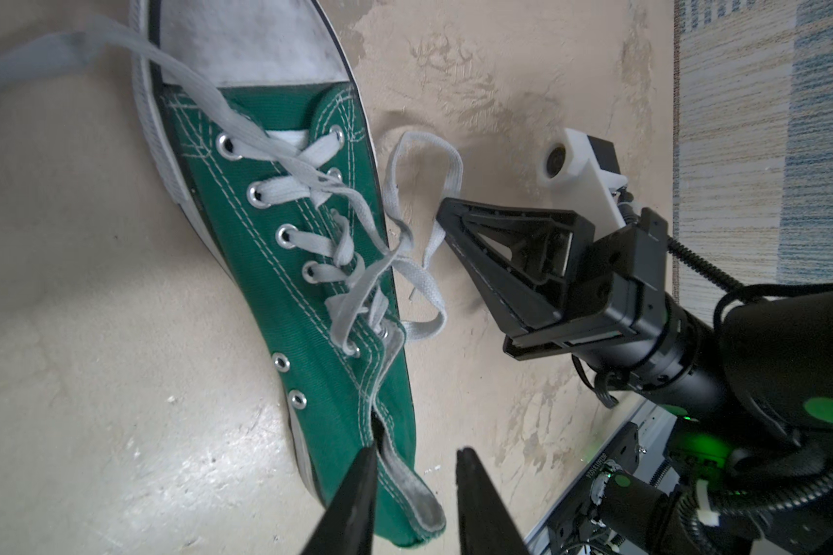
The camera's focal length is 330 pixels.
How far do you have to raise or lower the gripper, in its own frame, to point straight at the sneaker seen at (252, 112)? It's 8.6 centimeters up in the gripper's frame.
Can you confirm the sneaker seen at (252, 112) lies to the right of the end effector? no
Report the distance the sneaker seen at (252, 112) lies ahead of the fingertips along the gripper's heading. About 7.4 centimeters, forward only.
